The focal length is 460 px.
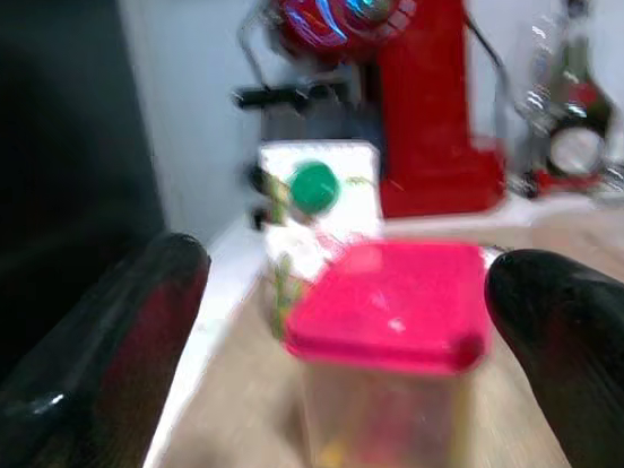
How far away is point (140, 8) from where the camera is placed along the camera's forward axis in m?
0.649

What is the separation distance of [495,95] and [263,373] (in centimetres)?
49.0

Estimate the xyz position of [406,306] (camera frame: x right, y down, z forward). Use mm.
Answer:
(31, 24, 153)

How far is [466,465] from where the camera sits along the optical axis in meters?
0.158

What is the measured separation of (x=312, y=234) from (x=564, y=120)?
0.431m

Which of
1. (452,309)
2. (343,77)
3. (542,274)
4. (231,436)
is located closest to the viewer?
(542,274)

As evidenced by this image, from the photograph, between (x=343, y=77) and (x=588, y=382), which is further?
(x=343, y=77)

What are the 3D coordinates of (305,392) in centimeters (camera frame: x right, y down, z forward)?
(-0.2, 5.3, 15.4)

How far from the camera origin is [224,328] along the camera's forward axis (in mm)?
302

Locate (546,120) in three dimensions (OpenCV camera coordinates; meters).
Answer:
(0.277, -0.134, 0.537)

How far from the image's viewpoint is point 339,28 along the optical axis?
1.450 feet

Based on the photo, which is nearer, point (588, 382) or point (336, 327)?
point (588, 382)

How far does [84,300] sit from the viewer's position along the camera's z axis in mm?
70

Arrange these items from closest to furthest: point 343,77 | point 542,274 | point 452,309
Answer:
1. point 542,274
2. point 452,309
3. point 343,77

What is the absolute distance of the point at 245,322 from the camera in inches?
11.93

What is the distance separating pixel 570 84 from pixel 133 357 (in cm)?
61.0

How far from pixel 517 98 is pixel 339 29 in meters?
0.255

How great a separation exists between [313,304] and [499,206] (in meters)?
0.389

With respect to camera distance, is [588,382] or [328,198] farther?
[328,198]

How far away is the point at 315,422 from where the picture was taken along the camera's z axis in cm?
15.7

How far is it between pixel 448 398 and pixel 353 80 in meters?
0.425

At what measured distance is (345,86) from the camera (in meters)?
0.514

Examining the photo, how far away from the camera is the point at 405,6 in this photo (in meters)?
0.434
